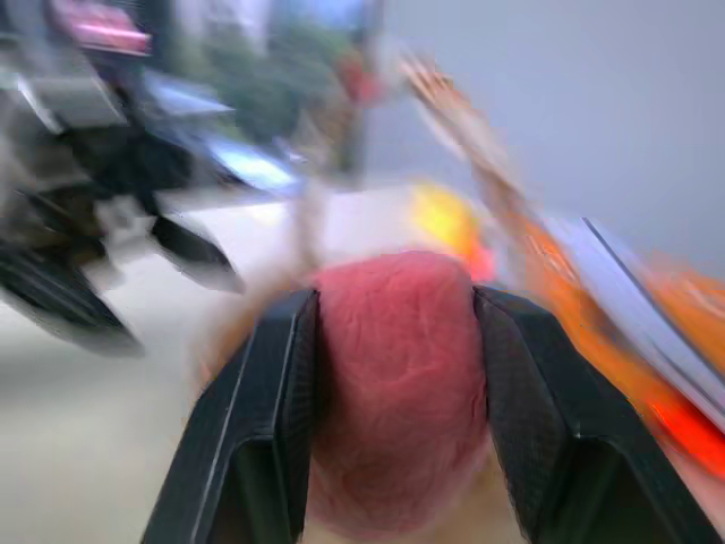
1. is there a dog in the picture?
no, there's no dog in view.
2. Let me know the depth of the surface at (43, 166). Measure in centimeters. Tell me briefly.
Its depth is about 20.6cm.
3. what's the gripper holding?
a fuzzy pinkish-red rounded object
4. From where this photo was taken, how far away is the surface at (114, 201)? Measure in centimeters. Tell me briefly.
The surface at (114, 201) sits about 23.4cm away.
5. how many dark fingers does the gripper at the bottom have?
it has two dark fingers.
